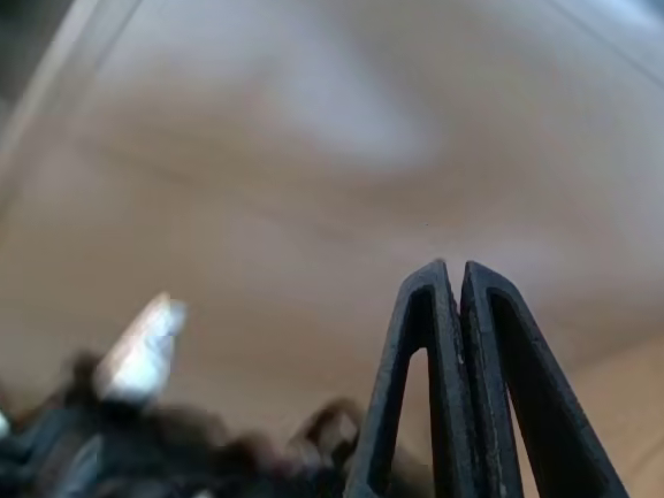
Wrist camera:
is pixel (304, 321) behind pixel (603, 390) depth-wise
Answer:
no
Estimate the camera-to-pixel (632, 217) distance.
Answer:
95.9 centimeters
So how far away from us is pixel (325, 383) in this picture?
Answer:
138.2 centimeters
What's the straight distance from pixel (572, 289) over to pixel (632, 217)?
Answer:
18.8 centimeters
